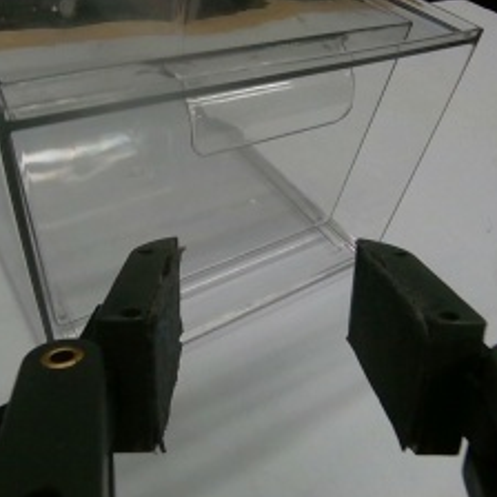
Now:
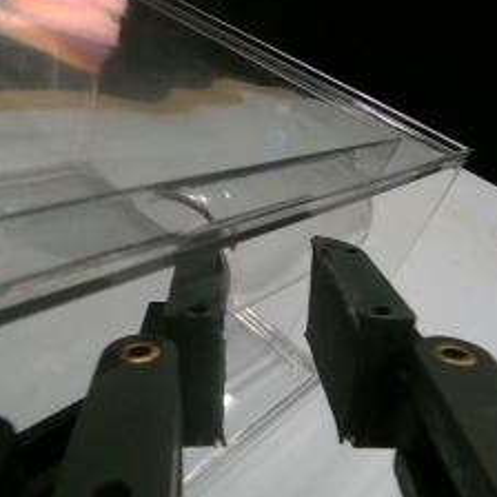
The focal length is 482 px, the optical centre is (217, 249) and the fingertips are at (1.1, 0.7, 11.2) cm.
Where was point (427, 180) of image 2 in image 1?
[428, 56]
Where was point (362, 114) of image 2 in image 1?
[384, 9]
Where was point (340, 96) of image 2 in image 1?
out of view
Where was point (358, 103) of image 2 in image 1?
out of view
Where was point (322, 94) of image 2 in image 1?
out of view
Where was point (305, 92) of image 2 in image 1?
out of view
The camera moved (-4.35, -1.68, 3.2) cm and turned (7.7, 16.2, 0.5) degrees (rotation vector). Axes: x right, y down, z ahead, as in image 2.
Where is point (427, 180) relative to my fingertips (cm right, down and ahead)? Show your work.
Match in image 1: (428, 56)
Lens distortion: small
With the camera's turn undone = (428, 56) rotated by (-7.7, -16.2, -0.5) degrees = (273, 138)
Parallax in x = 273 - 427 = -154 px
Pixels from centre = 273 - 217 = 56 px
Depth = (focal length * move right - pixels from centre * move ahead) / parallax = (482 * (-4.35) - 56 * 3.2) / (-154) = (-2096.7 - 179.2) / (-154) = -2275.9 / (-154) = 14.8 cm
Right of the camera = (x - centre x) * depth / focal length = (427 - 217) * 14.8 / 482 = 6.4 cm
Down from the camera = (y - centre y) * depth / focal length = (180 - 249) * 14.8 / 482 = -2.1 cm
Offset = (right, down, depth) - fingertips = (6.4, -2.1, 14.8) - (1.1, 0.7, 11.2) = (5.3, -2.8, 3.6) cm
If I closed now, would that point be between the fingertips? no
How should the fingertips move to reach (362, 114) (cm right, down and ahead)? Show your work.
Match in image 1: (384, 9)
Lens distortion: small
With the camera's turn undone = (384, 9) rotated by (-7.7, -16.2, -0.5) degrees = (235, 95)
Parallax in x = 235 - 362 = -127 px
Pixels from centre = 235 - 217 = 18 px
Depth = (focal length * move right - pixels from centre * move ahead) / parallax = (482 * (-4.35) - 18 * 3.2) / (-127) = (-2096.7 - 57.6) / (-127) = -2154.3 / (-127) = 17.0 cm
Right of the camera = (x - centre x) * depth / focal length = (362 - 217) * 17.0 / 482 = 5.1 cm
Down from the camera = (y - centre y) * depth / focal length = (114 - 249) * 17.0 / 482 = -4.8 cm
Offset = (right, down, depth) - fingertips = (5.1, -4.8, 17.0) - (1.1, 0.7, 11.2) = (4.0, -5.5, 5.8) cm
If I closed now, would that point be between the fingertips? no
